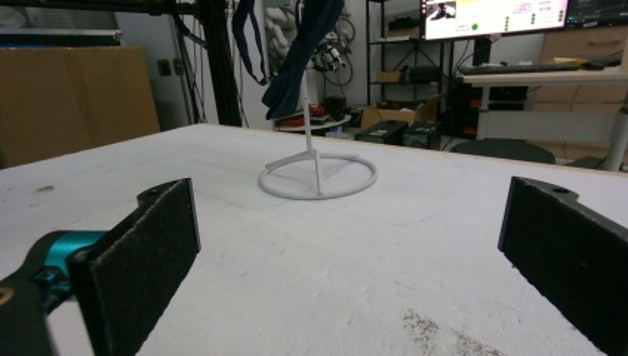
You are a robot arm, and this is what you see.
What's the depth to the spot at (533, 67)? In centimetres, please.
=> roughly 131.9 centimetres
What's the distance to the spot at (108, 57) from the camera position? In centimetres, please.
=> roughly 177.0 centimetres
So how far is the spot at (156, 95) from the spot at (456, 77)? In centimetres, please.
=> roughly 231.4 centimetres
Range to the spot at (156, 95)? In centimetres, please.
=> roughly 235.0 centimetres
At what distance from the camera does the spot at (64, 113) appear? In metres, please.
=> roughly 1.668 metres
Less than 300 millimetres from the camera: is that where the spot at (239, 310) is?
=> yes
